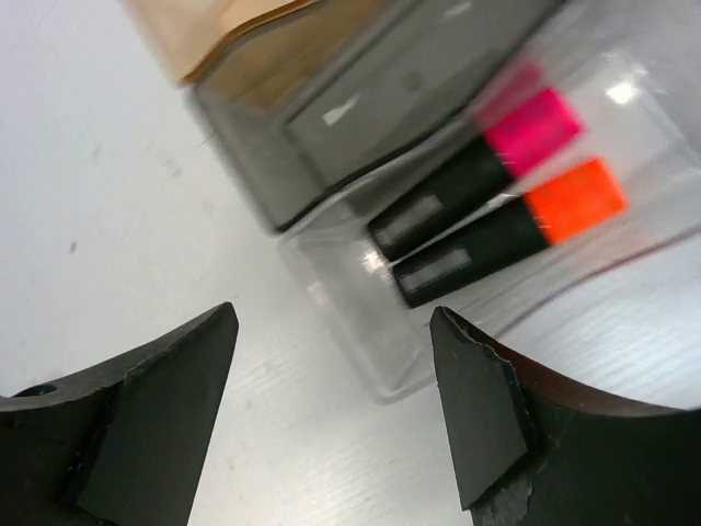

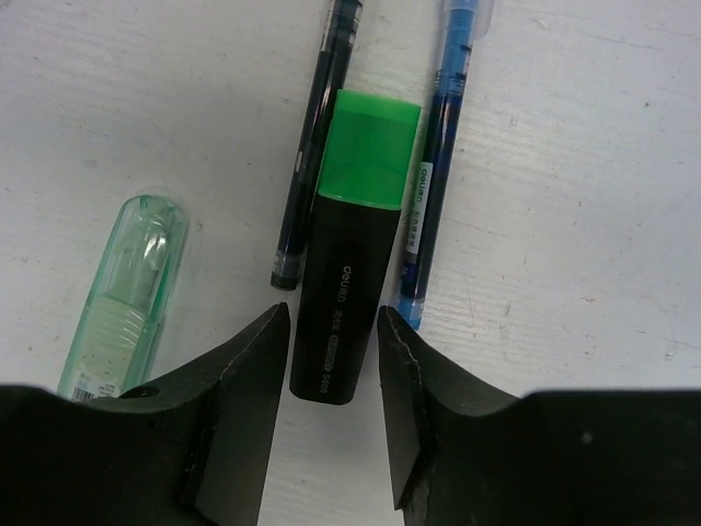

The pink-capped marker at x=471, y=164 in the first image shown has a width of 1.0 inches.
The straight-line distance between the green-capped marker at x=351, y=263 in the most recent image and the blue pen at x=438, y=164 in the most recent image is 1.6 inches.
